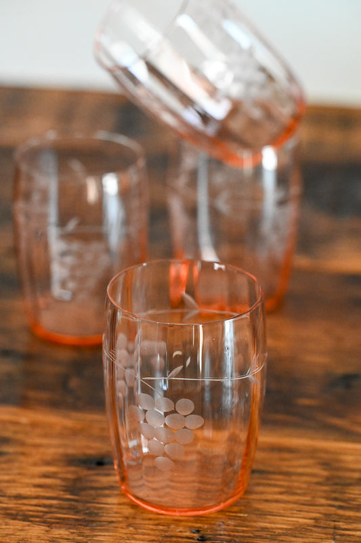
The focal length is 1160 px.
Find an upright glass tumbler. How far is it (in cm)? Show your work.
Position in the image: (184, 382)
Edges: (184, 260), (184, 514)
Size in the image = 514 − 260 = 254 px
Actual size ≈ 10.3 cm
Distance = focal length × actual size ÷ size in the image = 1160 × 10.3 ÷ 254 = 47.0 cm
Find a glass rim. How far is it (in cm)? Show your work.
Position in the image: (187, 262)
Edges: (106, 289), (263, 293)
Size in the image = √((263 − 106)² + (293 − 289)²) = 157 px
Actual size ≈ 6.4 cm
Distance = focal length × actual size ÷ size in the image = 1160 × 6.4 ÷ 157 = 47.3 cm
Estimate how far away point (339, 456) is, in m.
0.520
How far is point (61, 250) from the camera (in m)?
0.614
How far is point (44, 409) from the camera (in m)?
0.552
